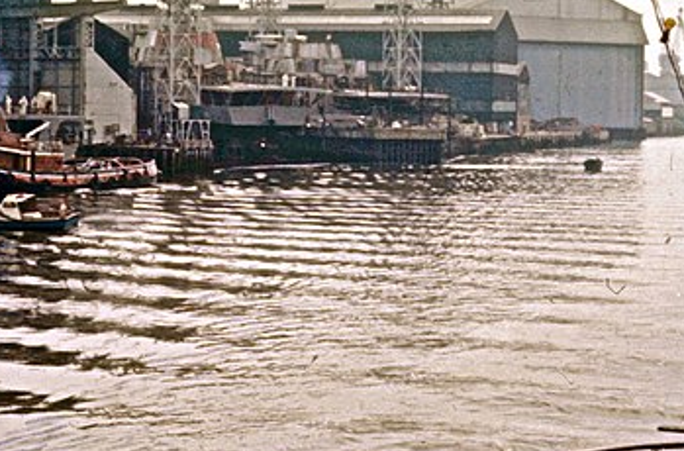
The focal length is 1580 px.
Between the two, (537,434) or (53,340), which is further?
(53,340)

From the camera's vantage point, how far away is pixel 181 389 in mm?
32483

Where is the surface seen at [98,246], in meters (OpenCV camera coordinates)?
(-9.51, 0.81, 61.81)

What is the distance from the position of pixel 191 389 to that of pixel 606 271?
26.5m

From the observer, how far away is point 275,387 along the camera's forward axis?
3290 centimetres

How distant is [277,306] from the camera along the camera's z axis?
148 feet

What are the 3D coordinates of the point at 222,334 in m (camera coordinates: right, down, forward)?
(-2.99, 2.72, 39.70)

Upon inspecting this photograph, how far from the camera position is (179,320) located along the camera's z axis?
42.1 meters

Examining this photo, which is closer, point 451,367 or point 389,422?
point 389,422

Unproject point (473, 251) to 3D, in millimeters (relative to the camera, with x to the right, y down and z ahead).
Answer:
(5139, 1031, 62424)

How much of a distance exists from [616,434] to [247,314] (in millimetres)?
16560

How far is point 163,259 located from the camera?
56974 mm

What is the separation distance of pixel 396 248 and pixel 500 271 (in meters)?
8.20

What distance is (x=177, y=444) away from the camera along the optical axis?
27713 millimetres

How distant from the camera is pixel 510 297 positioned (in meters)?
48.3

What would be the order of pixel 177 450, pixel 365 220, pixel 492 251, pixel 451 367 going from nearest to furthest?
pixel 177 450 → pixel 451 367 → pixel 492 251 → pixel 365 220

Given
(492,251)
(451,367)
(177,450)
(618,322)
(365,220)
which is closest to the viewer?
(177,450)

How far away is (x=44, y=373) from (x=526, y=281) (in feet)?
73.1

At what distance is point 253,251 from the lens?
59840mm

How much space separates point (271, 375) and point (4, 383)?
5693 millimetres

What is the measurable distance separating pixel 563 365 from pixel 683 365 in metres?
2.77

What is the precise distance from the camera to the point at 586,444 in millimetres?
27880

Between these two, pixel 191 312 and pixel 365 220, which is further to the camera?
pixel 365 220
